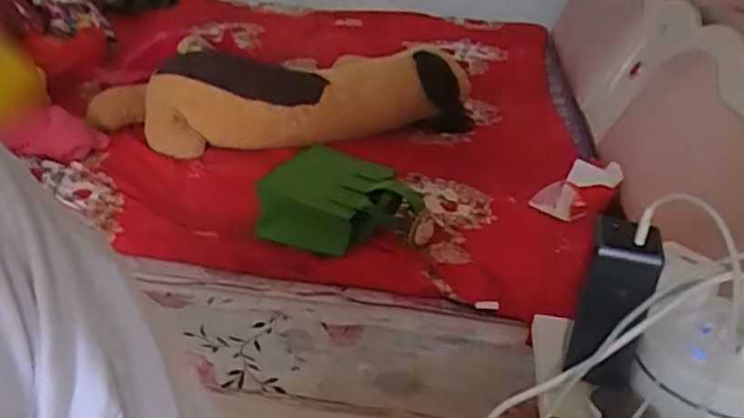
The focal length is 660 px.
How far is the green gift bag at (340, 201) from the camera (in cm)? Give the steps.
Edge pixels: (270, 171), (420, 211)
True size ~ 27.4 cm
Apparent size = sqrt((420 - 270)**2 + (211 - 171)**2) = 155 px
Depth = focal length * true size / apparent size = 660 * 27.4 / 155 = 116.7 cm
